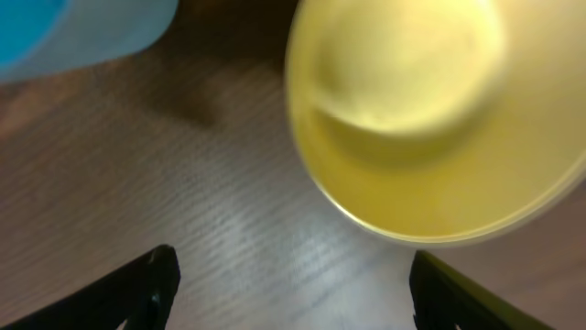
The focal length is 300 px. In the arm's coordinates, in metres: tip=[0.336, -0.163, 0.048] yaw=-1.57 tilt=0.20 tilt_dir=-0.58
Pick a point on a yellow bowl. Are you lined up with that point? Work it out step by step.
Yellow bowl: pixel (452, 187)
Spot straight below the gripper: (277, 201)
Gap right in the picture ≈ 0.079 m
Gap up in the picture ≈ 0.013 m
Picture right, in the arm's axes = (cos(yaw), sin(yaw)) = (cos(-1.57), sin(-1.57)) = (0.001, -1.000)
Picture up, in the arm's axes = (-sin(yaw), cos(yaw)) = (1.000, 0.001)
Move = gap right × picture right + gap up × picture up = 0.079 × (0.001, -1.000) + 0.013 × (1.000, 0.001) = (0.013, -0.079) m
Goal = tip + move = (0.336, -0.163) + (0.013, -0.079) = (0.349, -0.242) m
Distance to move = √(0.013² + (-0.079)²) = 0.080 m
Lined up (within 0.02 m)? 0.080 ≥ 0.02, so no
